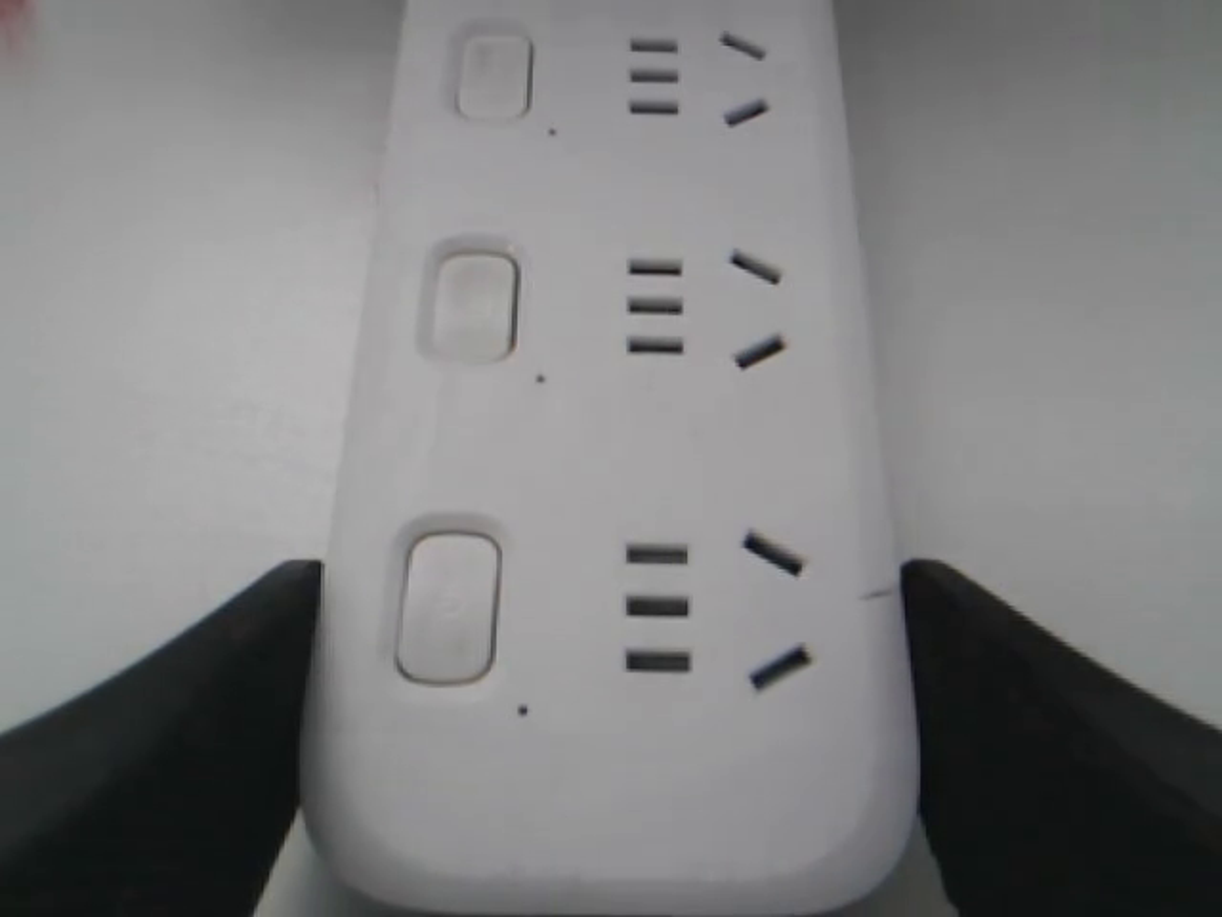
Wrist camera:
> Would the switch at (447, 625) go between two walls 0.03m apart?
Yes
